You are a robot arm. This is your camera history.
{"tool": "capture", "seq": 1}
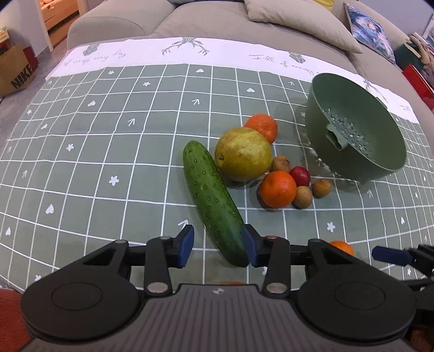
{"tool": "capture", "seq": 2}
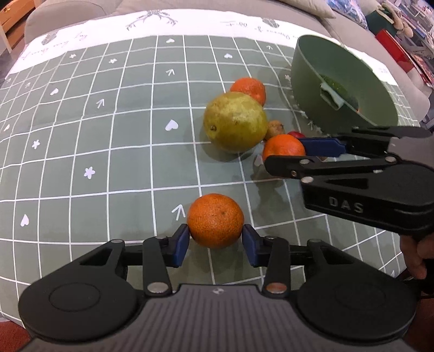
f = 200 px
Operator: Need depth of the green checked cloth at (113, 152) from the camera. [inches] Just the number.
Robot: 7.8
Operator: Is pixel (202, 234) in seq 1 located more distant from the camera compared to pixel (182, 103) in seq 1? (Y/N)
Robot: N
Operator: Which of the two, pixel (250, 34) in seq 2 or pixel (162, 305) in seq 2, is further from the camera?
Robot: pixel (250, 34) in seq 2
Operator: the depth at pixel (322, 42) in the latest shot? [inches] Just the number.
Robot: 9.9
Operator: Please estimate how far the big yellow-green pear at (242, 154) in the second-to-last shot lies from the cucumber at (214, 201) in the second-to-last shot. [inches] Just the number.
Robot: 2.1
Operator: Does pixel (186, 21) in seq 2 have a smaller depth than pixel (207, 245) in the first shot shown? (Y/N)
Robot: N
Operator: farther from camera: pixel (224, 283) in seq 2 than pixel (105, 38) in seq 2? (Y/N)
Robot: N
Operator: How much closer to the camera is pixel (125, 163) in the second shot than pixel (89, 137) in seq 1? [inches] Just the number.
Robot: 2.5
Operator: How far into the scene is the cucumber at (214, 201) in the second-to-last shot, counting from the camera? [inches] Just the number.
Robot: 7.8
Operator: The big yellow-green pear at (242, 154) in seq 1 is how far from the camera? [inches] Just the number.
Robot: 7.9
